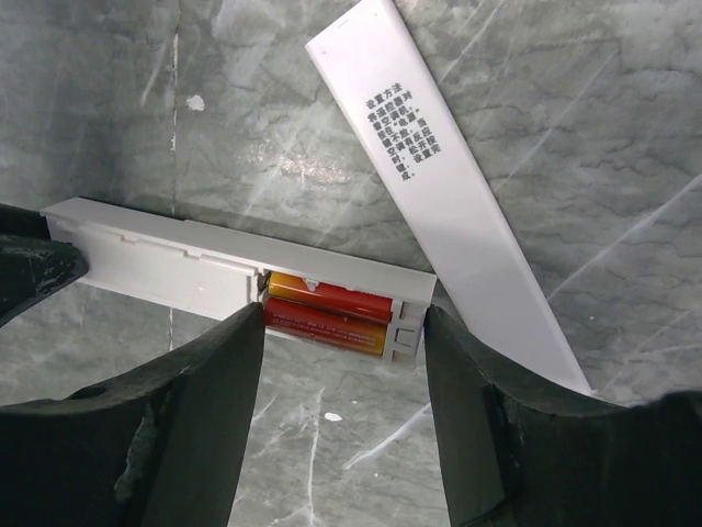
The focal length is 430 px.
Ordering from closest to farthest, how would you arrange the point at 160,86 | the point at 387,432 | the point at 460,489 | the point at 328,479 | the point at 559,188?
1. the point at 460,489
2. the point at 559,188
3. the point at 160,86
4. the point at 387,432
5. the point at 328,479

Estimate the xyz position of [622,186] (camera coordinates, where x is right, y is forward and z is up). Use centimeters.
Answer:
(7.8, 12.7, 2.2)

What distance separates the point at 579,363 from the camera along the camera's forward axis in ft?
0.508

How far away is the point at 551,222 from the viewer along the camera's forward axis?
0.137m

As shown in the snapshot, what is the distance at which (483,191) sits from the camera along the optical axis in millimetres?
136

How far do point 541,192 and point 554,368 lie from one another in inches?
2.51

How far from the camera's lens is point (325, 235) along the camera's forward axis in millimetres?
160

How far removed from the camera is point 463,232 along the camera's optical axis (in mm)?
141

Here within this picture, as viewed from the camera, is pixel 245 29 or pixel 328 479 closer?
pixel 245 29

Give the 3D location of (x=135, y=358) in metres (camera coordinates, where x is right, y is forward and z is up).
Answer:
(-0.113, 0.217, -0.049)

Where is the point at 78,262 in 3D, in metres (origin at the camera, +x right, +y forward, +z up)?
(-0.107, 0.163, -0.001)

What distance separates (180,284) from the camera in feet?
0.520

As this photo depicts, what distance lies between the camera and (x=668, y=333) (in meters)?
0.142

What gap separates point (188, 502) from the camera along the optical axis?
0.271 ft

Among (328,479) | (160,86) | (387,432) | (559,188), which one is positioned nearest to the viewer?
(559,188)

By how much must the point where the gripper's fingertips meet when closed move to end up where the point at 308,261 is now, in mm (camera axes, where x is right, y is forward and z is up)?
(-12, 1, 18)

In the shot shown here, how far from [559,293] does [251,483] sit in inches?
7.50

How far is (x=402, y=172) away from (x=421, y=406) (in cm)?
10.0

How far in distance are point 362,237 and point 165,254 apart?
71 millimetres

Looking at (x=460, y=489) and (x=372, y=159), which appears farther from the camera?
(x=372, y=159)

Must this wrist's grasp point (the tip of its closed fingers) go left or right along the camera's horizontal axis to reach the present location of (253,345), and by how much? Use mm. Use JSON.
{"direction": "left", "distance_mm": 26}

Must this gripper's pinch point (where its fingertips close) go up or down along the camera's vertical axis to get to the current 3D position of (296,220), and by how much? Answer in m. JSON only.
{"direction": "up", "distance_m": 0.034}

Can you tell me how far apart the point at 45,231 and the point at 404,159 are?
0.465ft

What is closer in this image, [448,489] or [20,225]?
[448,489]

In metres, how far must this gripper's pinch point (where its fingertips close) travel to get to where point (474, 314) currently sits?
0.046

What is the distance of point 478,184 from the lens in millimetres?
135
